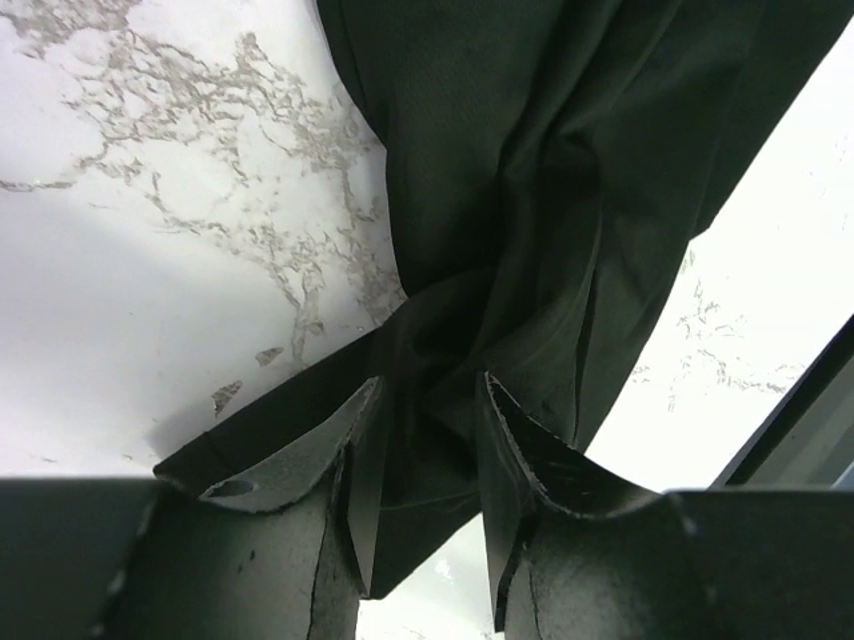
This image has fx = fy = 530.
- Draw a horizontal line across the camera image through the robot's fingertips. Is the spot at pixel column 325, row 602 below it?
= yes
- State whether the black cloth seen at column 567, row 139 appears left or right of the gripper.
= right
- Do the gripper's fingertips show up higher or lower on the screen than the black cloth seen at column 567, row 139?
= lower
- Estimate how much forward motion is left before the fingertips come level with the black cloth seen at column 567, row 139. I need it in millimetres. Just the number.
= 82
